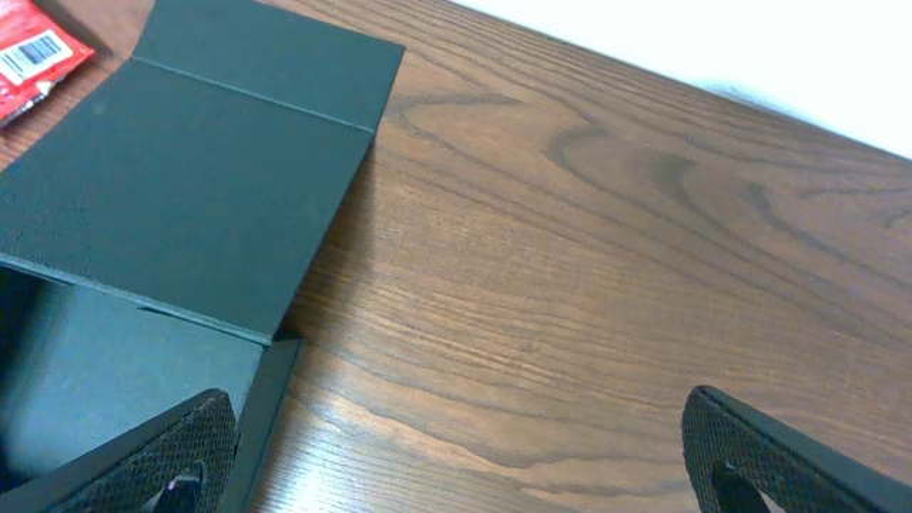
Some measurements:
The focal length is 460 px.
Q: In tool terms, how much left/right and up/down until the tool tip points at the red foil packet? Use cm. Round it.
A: left by 30, up by 7
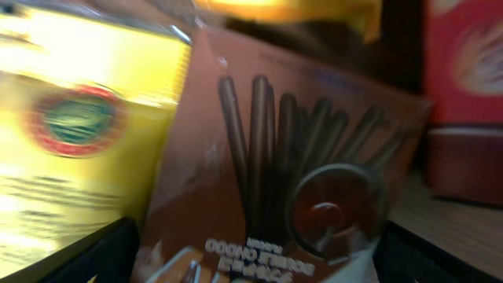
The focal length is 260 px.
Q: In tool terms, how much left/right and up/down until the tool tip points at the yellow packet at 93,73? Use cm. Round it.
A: left by 5, up by 6
